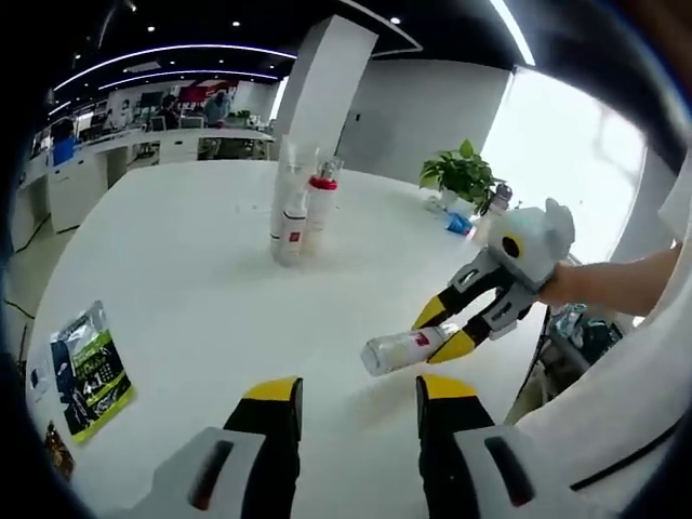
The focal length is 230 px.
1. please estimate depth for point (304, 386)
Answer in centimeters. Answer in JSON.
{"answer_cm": 19.4}
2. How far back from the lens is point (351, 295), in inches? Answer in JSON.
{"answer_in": 12.9}
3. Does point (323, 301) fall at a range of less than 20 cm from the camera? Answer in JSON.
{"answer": false}
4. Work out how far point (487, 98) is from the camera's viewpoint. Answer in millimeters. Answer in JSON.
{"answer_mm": 1628}
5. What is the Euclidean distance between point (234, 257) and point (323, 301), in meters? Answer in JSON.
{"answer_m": 0.154}
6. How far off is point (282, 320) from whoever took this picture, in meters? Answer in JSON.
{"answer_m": 0.252}
